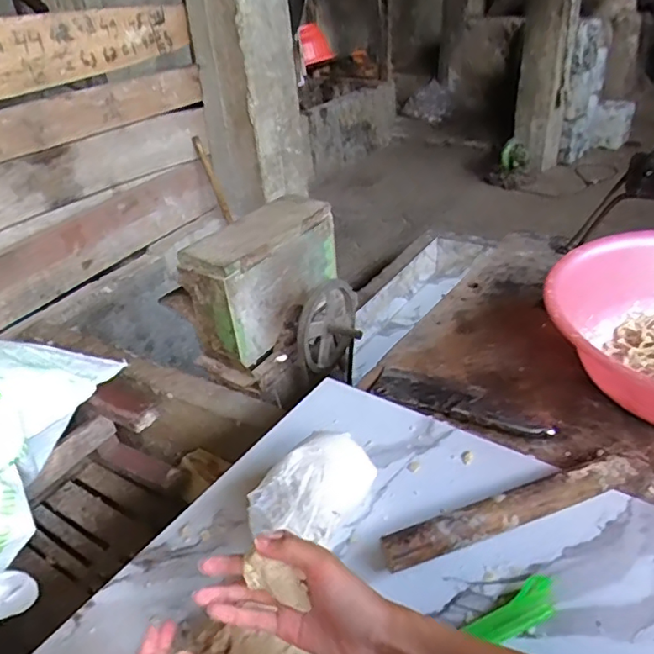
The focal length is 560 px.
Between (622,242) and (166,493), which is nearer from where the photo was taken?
(622,242)

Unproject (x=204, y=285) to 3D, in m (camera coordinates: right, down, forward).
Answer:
(-0.231, -0.079, 1.065)

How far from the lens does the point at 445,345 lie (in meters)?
0.891

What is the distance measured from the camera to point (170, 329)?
6.306 feet

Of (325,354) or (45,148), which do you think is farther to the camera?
(45,148)

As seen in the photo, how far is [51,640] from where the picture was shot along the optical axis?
1.781ft

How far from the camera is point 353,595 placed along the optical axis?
388 millimetres

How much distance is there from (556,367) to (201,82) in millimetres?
1636

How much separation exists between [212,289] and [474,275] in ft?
1.628

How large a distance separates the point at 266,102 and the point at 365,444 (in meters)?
1.481

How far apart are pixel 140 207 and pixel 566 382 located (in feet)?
4.698

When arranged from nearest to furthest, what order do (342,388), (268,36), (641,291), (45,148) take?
(342,388) < (641,291) < (45,148) < (268,36)

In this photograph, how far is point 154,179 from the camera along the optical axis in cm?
189.8

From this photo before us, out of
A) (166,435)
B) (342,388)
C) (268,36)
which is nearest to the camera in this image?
(342,388)

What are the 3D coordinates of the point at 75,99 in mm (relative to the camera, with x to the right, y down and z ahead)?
(-698, -630, 1563)

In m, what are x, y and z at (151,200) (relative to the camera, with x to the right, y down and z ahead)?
(-0.588, -0.424, 1.890)

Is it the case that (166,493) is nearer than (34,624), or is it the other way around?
(34,624)

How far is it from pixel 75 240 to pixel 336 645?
153.8cm

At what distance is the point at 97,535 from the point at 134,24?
142.9 centimetres

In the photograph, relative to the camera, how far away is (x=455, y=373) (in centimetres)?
82.3

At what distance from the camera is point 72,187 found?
1638 mm

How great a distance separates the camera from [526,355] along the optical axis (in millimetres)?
834

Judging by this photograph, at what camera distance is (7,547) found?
83.2cm
